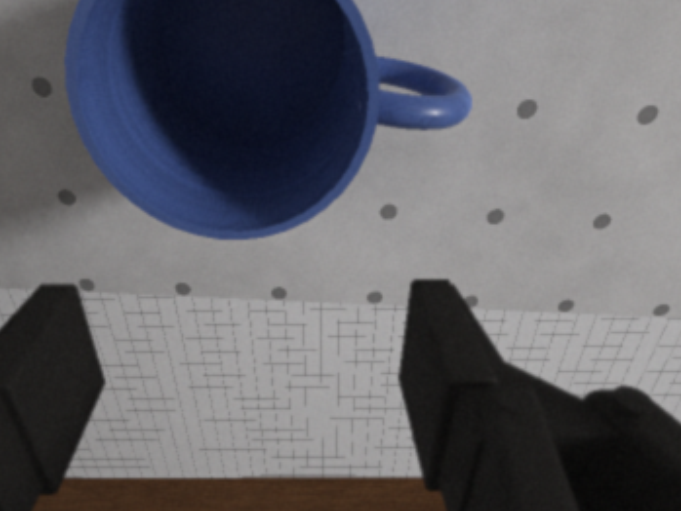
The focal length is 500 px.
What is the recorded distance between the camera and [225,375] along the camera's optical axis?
314 millimetres

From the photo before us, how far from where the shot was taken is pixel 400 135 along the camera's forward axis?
9.26 inches

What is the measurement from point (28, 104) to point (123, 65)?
3.62 inches

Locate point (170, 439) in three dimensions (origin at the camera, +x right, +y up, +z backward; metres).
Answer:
(-0.122, -0.132, -0.345)

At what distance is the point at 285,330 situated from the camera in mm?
296

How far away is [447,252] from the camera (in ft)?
0.89

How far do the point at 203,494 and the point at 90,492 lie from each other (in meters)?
0.40

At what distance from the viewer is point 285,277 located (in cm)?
27.4

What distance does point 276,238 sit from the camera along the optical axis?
0.26 metres

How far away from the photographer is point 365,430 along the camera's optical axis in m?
0.35

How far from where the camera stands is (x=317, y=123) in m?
0.20

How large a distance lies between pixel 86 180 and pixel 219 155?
0.09 m

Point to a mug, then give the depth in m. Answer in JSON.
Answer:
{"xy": [235, 78], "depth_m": 0.212}

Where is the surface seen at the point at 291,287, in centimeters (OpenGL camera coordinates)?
(-2.8, -1.8, -27.8)
